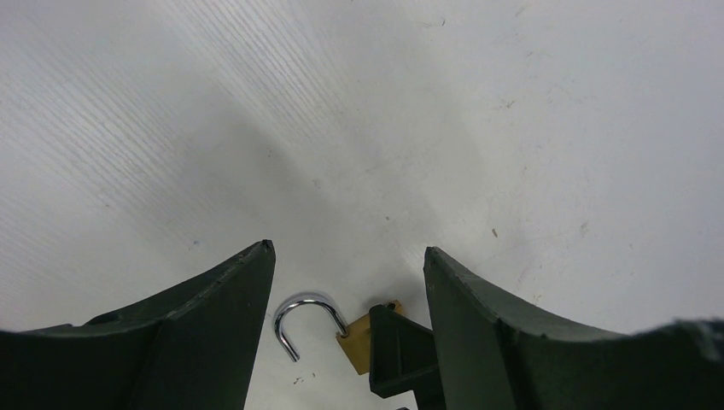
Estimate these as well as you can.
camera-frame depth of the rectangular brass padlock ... 33.9 cm
